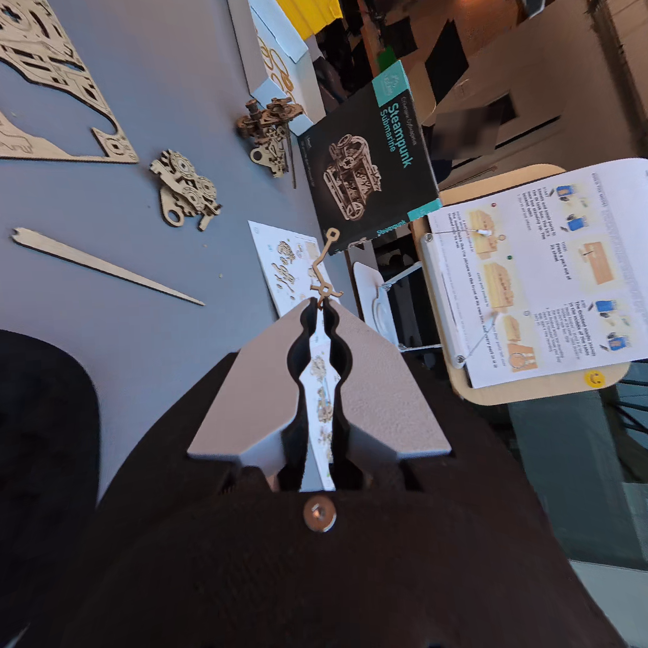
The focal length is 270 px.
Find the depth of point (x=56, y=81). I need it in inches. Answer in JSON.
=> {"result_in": 6.5}
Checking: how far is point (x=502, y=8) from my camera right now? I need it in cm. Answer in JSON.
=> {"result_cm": 406.6}
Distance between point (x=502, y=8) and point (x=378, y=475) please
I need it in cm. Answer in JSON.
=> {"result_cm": 676.2}
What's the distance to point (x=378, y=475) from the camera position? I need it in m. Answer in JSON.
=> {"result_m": 0.059}
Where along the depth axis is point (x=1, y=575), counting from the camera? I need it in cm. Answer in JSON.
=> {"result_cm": 9.9}
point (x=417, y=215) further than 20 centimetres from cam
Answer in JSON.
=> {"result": true}
